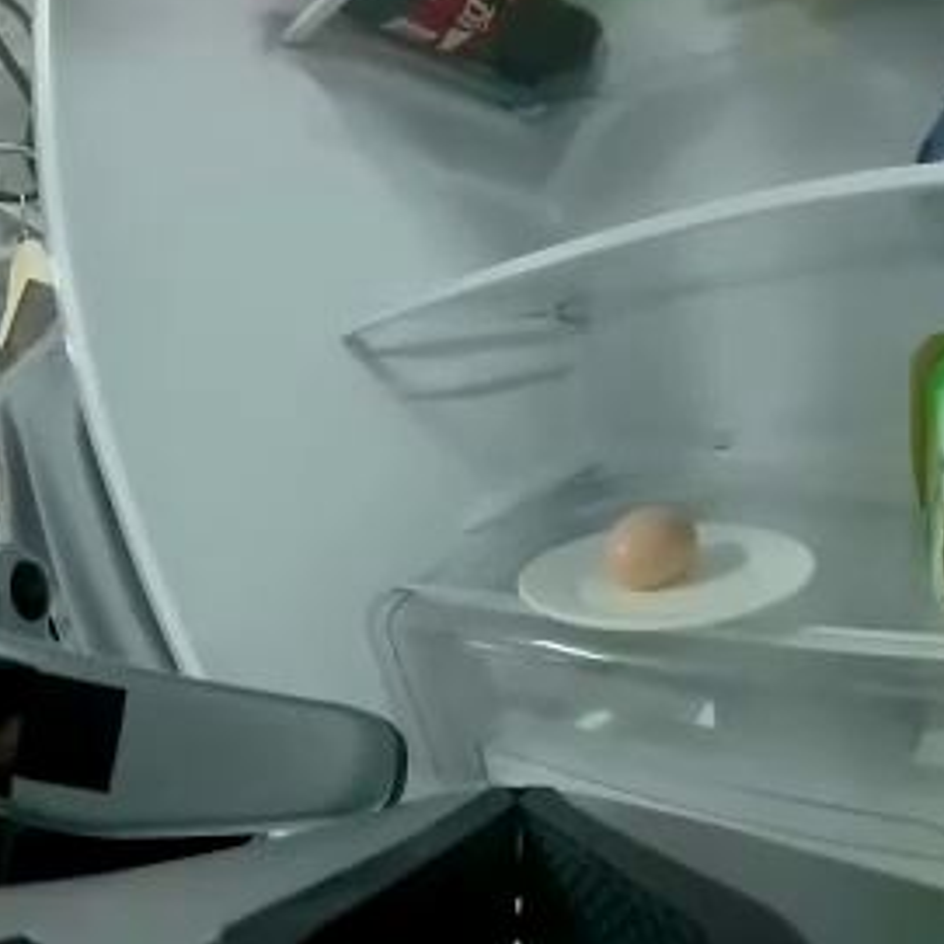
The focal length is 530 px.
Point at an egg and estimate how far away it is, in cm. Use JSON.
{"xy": [653, 541], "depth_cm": 25.4}
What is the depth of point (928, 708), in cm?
16.5
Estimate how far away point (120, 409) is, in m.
0.202
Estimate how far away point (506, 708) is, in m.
0.289
